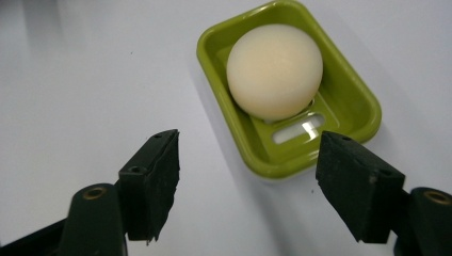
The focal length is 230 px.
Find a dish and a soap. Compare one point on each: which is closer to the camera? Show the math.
Dish: pixel (208, 48), depth ≈ 18.7 cm
Soap: pixel (274, 68), depth ≈ 14.9 cm
Comparison: 14.9 < 18.7
Answer: soap
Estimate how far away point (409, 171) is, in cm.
16.1
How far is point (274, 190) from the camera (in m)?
0.17
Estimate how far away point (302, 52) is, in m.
0.15
